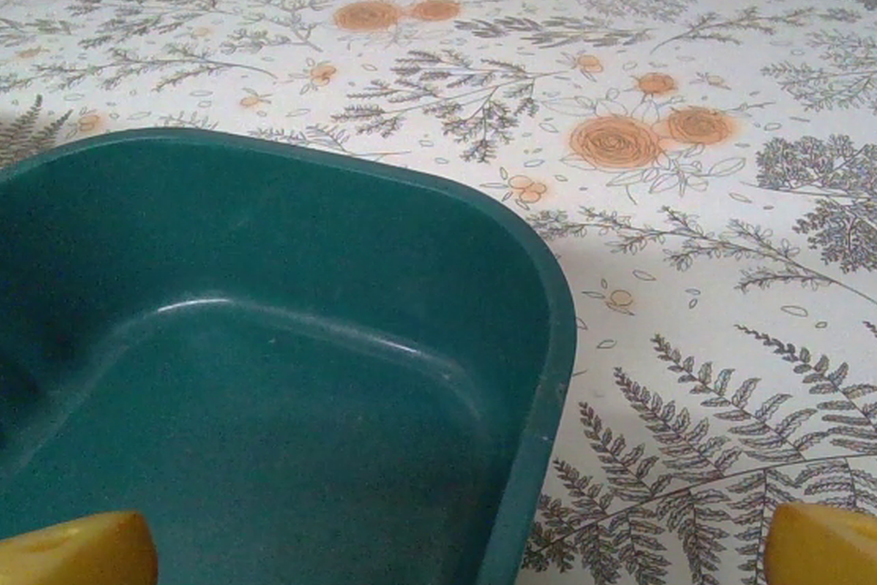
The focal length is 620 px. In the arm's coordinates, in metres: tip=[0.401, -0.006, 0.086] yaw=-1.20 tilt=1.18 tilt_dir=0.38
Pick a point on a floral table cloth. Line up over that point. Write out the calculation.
Floral table cloth: pixel (726, 152)
Going straight down, the gripper lands at: (461, 552)
Offset right in the image ≈ 0.119 m
Offset up in the image ≈ 0.192 m
Image right, in the arm's axes = (cos(yaw), sin(yaw)) = (cos(-1.20), sin(-1.20)) = (0.362, -0.932)
Image up, in the arm's axes = (-sin(yaw), cos(yaw)) = (0.932, 0.362)
Move = offset right · image right + offset up · image up = 0.119 · (0.362, -0.932) + 0.192 · (0.932, 0.362) = (0.222, -0.041) m
Goal = tip + move = (0.401, -0.006) + (0.222, -0.041) = (0.623, -0.047) m
Distance to move = √(0.222² + (-0.041)²) = 0.226 m
Lined up already (within 0.02 m)? 0.226 ≥ 0.02, so no
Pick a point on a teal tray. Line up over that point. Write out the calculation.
Teal tray: pixel (298, 353)
Going straight down, the gripper lands at: (461, 552)
Offset right in the image ≈ -0.052 m
Offset up in the image ≈ 0.087 m
Image right, in the arm's axes = (cos(yaw), sin(yaw)) = (cos(-1.20), sin(-1.20)) = (0.362, -0.932)
Image up, in the arm's axes = (-sin(yaw), cos(yaw)) = (0.932, 0.362)
Move = offset right · image right + offset up · image up = -0.052 · (0.362, -0.932) + 0.087 · (0.932, 0.362) = (0.062, 0.080) m
Goal = tip + move = (0.401, -0.006) + (0.062, 0.080) = (0.463, 0.074) m
Distance to move = √(0.062² + 0.080²) = 0.101 m
Lined up already (within 0.02 m)? 0.101 ≥ 0.02, so no
